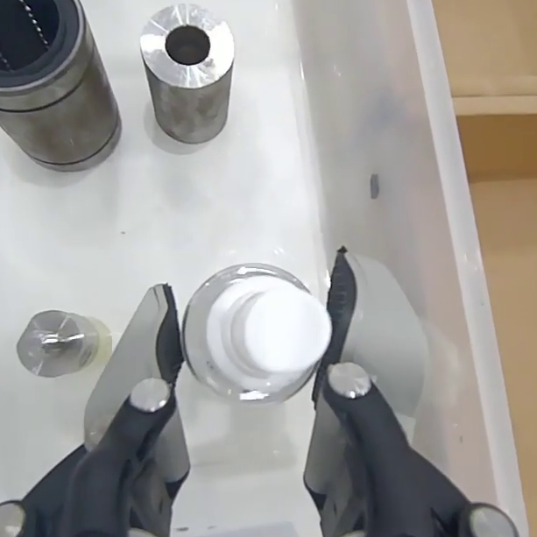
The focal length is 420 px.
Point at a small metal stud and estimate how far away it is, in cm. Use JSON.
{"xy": [57, 344], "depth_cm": 15.6}
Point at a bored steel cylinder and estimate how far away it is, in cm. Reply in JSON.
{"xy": [186, 79], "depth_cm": 16.6}
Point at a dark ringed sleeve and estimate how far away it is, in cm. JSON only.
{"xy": [24, 79], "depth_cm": 14.0}
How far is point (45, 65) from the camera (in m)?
0.14
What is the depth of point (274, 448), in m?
0.20
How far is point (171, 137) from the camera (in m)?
0.22
